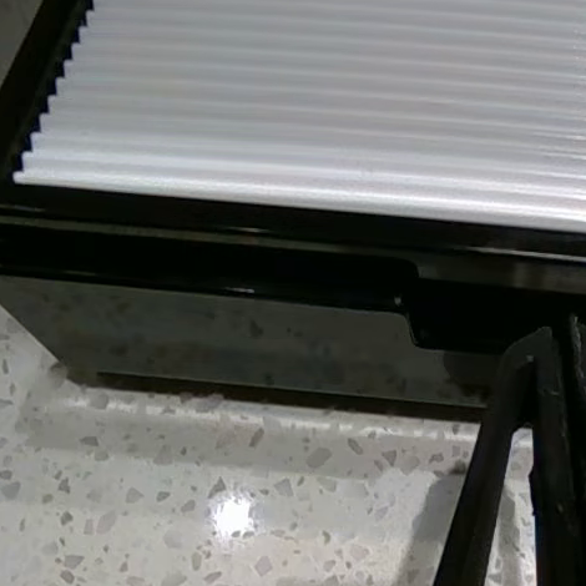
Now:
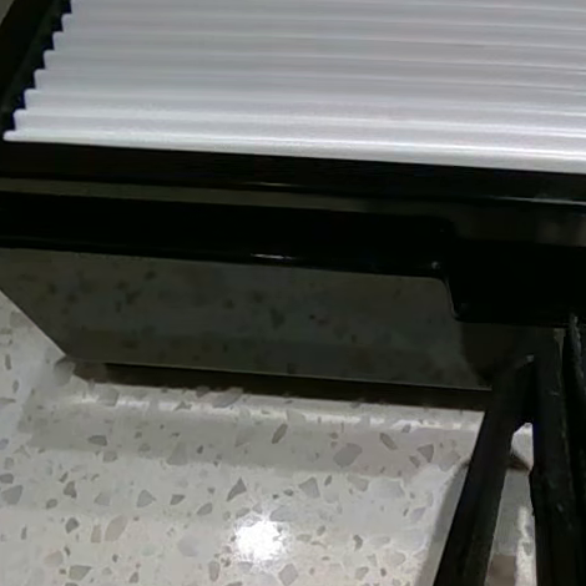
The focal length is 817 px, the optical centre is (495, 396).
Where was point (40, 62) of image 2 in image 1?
[45, 107]
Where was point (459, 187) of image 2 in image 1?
[420, 236]
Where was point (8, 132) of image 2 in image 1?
[16, 173]
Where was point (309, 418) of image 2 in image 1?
[284, 424]
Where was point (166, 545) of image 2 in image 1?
[152, 538]
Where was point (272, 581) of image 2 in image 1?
[249, 572]
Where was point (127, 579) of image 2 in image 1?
[117, 568]
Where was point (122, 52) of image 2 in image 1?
[121, 99]
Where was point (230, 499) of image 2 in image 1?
[211, 496]
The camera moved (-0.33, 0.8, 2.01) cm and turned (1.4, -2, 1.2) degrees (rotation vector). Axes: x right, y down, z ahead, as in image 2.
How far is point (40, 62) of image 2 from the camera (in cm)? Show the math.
In image 1: (45, 107)
Lens distortion: small
With the camera's turn undone = (45, 107) rotated by (-1.4, 2, -1.2) degrees = (79, 143)
Disparity in y = 143 - 62 = 81 px
Pixels from centre = 143 - 396 = -253 px
Depth = (focal length · move down - pixels from centre · move ahead) / disparity = (817 · 0.8 - (-253) · 2.01) / 81 = (653.6 - (-508.53)) / 81 = 1162.13 / 81 = 14.3 cm
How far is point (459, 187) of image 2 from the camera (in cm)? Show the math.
In image 1: (420, 236)
Lens distortion: small
With the camera's turn undone = (420, 236) rotated by (-1.4, 2, -1.2) degrees = (446, 258)
Disparity in y = 258 - 187 = 71 px
Pixels from centre = 258 - 396 = -138 px
Depth = (focal length · move down - pixels from centre · move ahead) / disparity = (817 · 0.8 - (-138) · 2.01) / 71 = (653.6 - (-277.38)) / 71 = 930.98 / 71 = 13.1 cm
